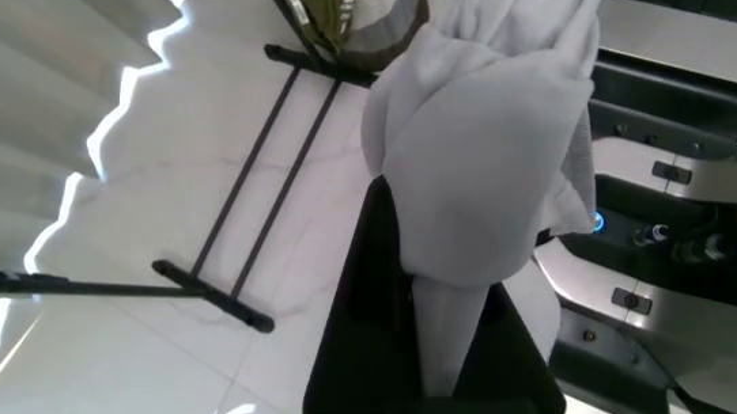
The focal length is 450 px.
### camera to point [624, 162] distance pls
A rough figure will do. Spell it out.
Thirty-five centimetres

### camera to point [313, 82] distance pls
A rough figure will do. Spell it out.
One hundred twenty-nine centimetres

### camera to point [612, 284] distance pls
A rough figure will do. Spell it out.
Thirty-three centimetres

### camera to point [242, 94] distance pls
A rough figure will do. Spell it out.
One hundred thirty-four centimetres

### camera to point [235, 63] distance pls
A rough figure will do. Spell it out.
One hundred thirty-seven centimetres

